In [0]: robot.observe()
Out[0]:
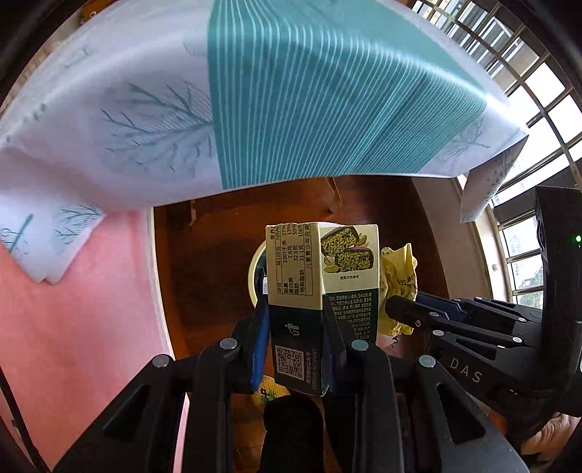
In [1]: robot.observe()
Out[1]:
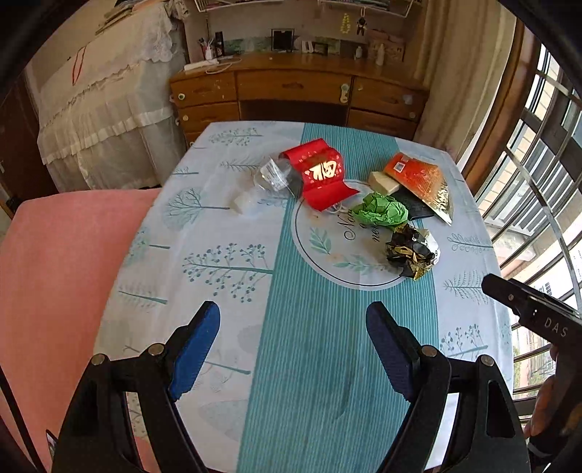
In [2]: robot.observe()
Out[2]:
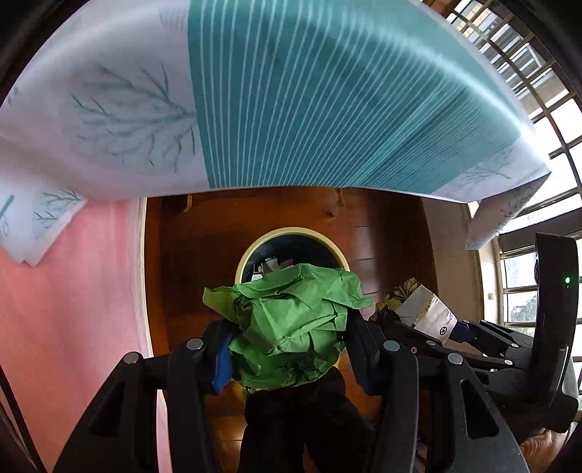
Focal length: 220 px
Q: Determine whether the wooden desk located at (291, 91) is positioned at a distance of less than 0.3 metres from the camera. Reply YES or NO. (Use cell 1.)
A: NO
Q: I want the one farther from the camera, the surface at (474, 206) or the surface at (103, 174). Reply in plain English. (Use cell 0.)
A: The surface at (474, 206), it's more distant.
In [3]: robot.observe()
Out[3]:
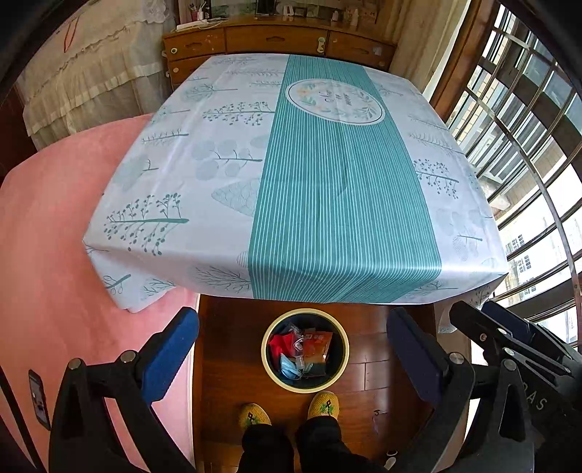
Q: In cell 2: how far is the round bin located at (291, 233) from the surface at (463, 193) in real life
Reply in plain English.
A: Somewhere around 0.341 metres.
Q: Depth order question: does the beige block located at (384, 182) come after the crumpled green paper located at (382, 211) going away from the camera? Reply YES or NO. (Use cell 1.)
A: YES
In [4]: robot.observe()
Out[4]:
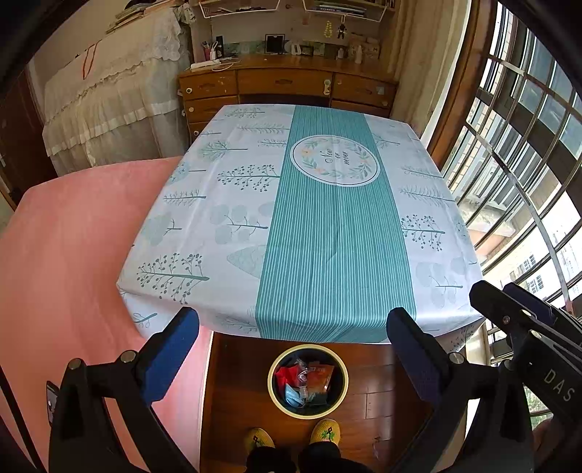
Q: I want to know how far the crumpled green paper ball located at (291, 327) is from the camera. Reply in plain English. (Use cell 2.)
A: It's 0.085 metres away.
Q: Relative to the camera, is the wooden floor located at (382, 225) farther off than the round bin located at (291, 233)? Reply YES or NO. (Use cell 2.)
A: YES
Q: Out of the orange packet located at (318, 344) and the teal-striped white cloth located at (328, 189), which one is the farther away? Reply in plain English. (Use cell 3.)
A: The orange packet, I'd say.
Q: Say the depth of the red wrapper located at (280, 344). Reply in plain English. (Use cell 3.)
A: Its depth is about 0.659 metres.
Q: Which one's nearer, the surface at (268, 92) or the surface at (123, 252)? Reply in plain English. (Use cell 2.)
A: Going with the surface at (268, 92).
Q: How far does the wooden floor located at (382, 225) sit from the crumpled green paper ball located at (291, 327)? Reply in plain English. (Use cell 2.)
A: My estimate is 0.792 metres.
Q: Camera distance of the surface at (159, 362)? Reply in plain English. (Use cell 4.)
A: 0.068 metres or so.
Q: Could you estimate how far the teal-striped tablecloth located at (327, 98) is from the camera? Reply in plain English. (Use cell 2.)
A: 0.092 metres from the camera.
